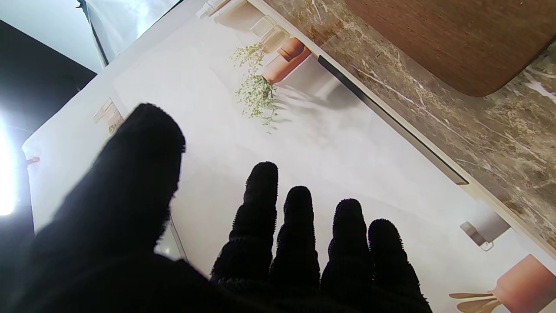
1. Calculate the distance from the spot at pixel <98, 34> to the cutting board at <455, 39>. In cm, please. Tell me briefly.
About 313 cm.
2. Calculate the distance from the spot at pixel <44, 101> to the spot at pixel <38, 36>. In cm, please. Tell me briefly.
About 71 cm.
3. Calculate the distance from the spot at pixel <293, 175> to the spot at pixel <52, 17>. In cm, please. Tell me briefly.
About 335 cm.
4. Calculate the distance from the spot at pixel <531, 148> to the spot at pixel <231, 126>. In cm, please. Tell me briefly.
About 66 cm.
